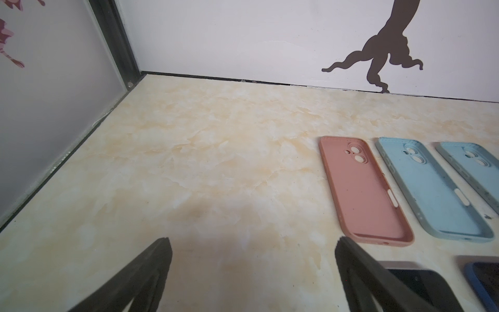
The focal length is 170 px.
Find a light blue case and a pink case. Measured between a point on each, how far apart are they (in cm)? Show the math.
Light blue case: at (451, 220), depth ≈ 20.8 cm
Pink case: at (373, 221), depth ≈ 19.8 cm
Offset across the image ≈ 10.1 cm
Depth offset = 20.8 − 19.8 = 1.0 cm
Straight-line distance = √(offset across the image² + depth offset²) = √(10.1² + 1.0²) = 10.1 cm
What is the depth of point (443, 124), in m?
0.353
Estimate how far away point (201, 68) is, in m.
0.425
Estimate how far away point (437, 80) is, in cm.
45.4
